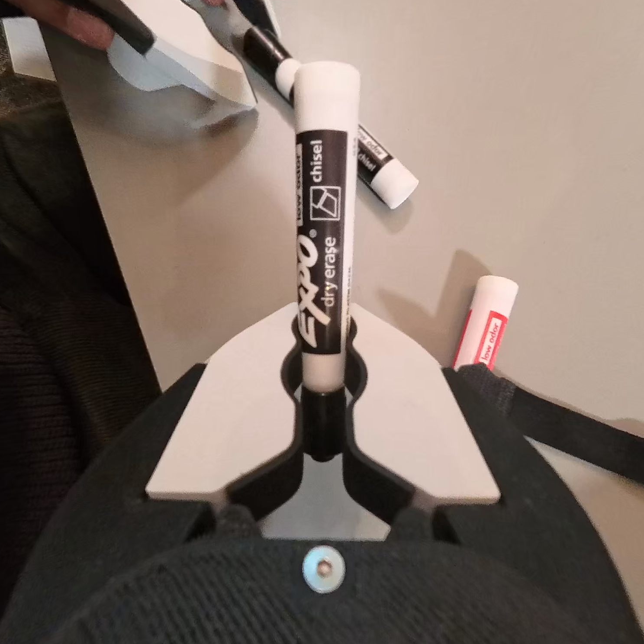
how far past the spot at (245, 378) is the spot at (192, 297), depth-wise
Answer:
The gap is 9.1 cm.
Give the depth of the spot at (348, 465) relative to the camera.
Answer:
Around 7.4 cm.
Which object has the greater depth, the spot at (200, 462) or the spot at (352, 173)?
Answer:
The spot at (352, 173) is the farther one.
